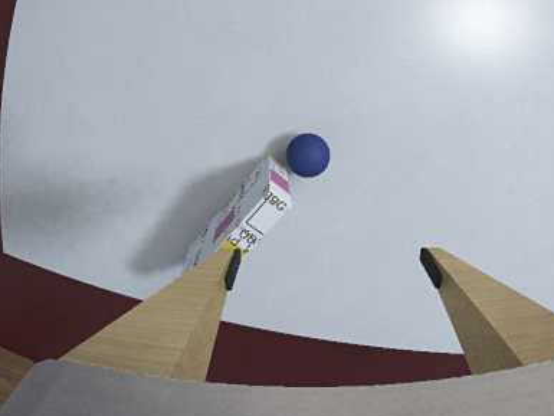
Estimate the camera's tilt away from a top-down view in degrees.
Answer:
~24°
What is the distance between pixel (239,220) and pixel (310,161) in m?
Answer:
~0.080m
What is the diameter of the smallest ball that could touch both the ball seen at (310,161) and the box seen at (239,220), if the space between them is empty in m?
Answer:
~0.005m
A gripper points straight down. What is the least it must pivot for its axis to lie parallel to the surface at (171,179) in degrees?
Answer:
~90°
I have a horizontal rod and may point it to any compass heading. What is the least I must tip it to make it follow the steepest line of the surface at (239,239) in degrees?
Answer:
~1°
